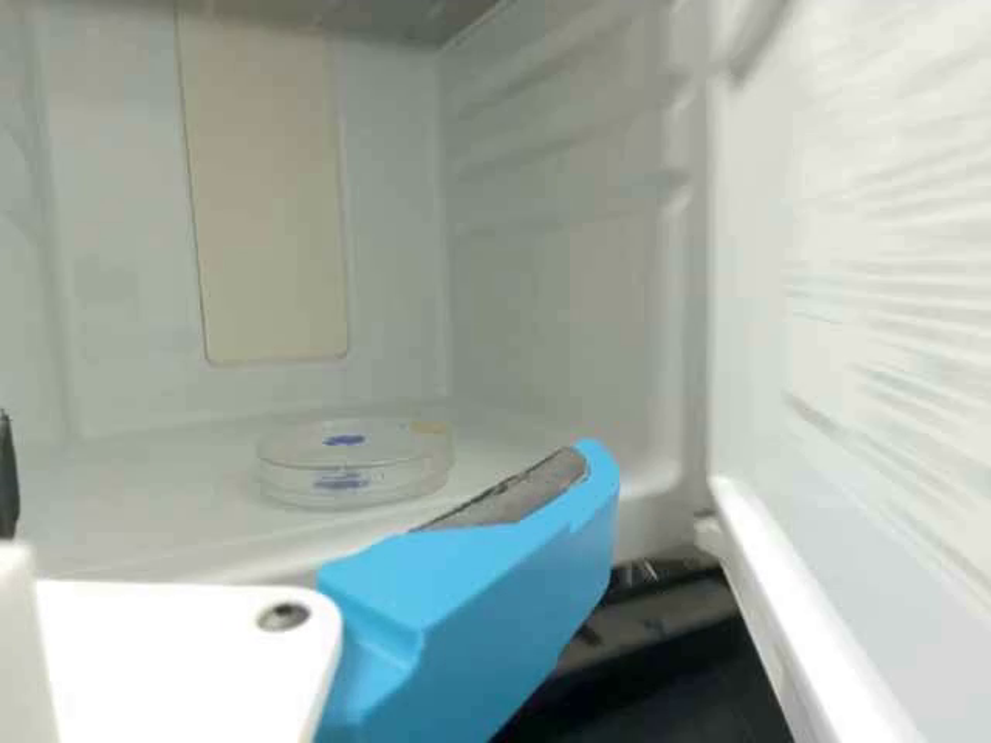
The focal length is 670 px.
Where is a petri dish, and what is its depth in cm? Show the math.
Pixel: (353, 466)
Endpoints: (260, 462), (452, 462)
Span in the image = 452 - 260 = 192 px
Actual span: about 10.0 cm
Depth = focal length * actual span / span in the image = 670 * 10.0 / 192 = 34.9 cm
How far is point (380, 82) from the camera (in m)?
0.511
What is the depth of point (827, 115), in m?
0.164
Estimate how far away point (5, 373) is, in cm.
41.7
